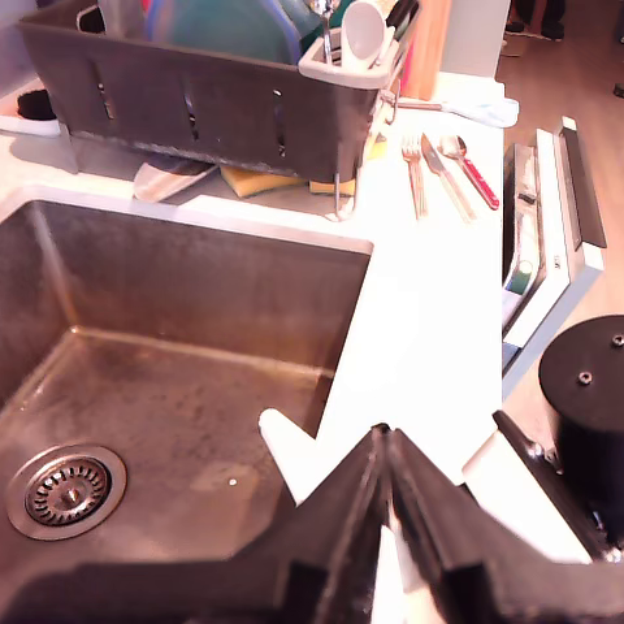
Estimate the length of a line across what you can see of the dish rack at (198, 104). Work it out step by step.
Real size ≈ 32.8 cm
Edges: (54, 107), (379, 109)
Size in the image = √((379 − 54)² + (109 − 107)²) = 325 px
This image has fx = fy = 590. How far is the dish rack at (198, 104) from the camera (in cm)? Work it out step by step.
Depth = focal length × real size / size in the image = 590 × 32.8 / 325 = 59.5 cm
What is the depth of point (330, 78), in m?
0.505
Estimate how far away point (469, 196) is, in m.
0.694
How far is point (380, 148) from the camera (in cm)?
75.0
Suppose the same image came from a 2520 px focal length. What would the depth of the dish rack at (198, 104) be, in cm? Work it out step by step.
Depth = focal length × real size / size in the image = 2520 × 32.8 / 325 = 254.3 cm
